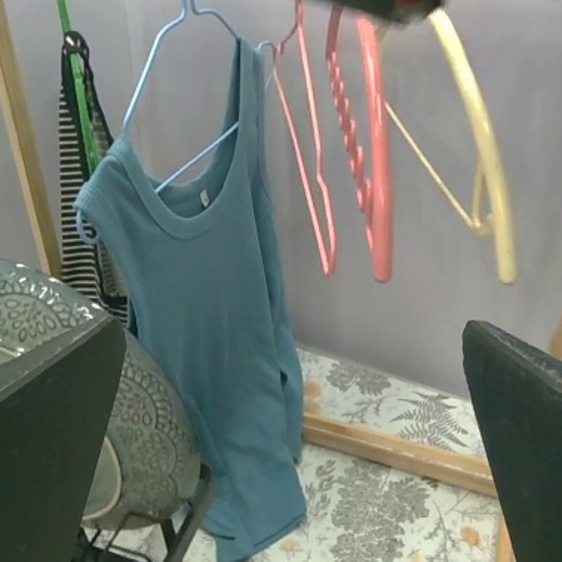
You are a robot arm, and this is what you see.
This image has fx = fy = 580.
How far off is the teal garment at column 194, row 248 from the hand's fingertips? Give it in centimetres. About 40.8 cm
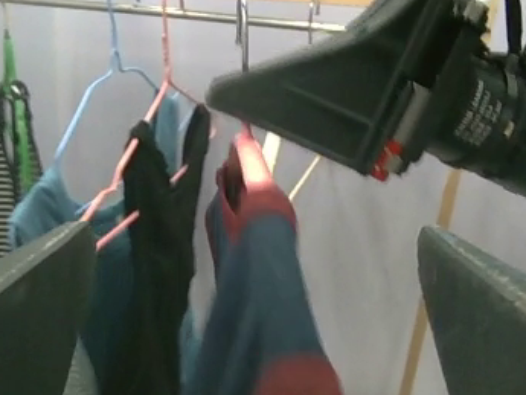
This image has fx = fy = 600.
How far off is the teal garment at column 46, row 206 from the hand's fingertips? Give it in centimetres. About 42.0 cm
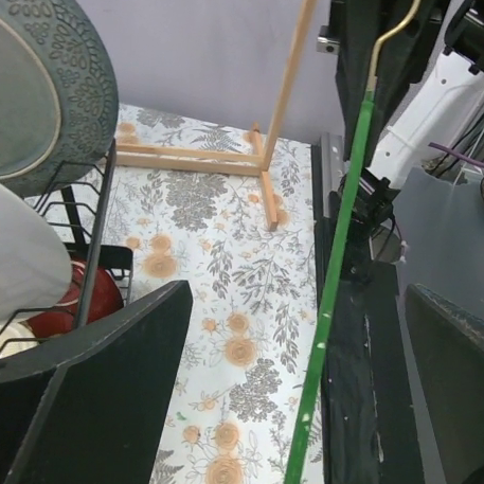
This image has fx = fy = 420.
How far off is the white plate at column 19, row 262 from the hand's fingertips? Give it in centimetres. About 16.2 cm
